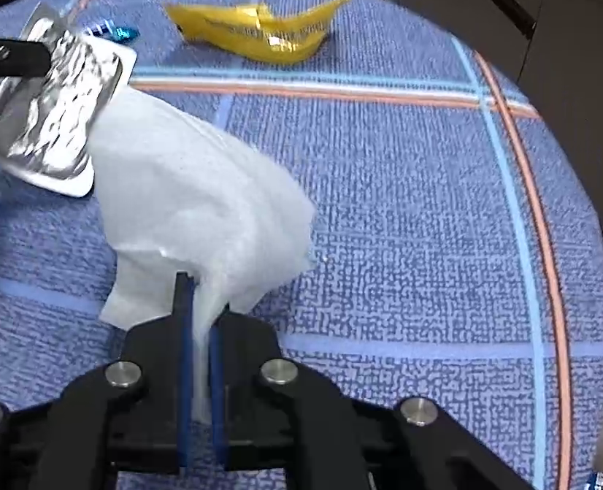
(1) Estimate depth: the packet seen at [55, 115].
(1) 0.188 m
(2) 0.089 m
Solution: (1) 0.188 m
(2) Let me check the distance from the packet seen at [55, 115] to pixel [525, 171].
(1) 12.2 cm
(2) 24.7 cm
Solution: (2) 24.7 cm
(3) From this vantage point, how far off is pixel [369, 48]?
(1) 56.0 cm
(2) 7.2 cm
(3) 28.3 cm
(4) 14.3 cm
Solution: (3) 28.3 cm
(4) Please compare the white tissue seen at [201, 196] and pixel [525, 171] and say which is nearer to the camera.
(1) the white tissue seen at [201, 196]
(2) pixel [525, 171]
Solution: (1) the white tissue seen at [201, 196]
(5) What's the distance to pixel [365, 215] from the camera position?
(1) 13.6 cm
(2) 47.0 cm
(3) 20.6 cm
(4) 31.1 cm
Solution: (3) 20.6 cm
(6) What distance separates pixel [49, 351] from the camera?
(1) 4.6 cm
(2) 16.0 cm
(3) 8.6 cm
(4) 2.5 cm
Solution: (2) 16.0 cm
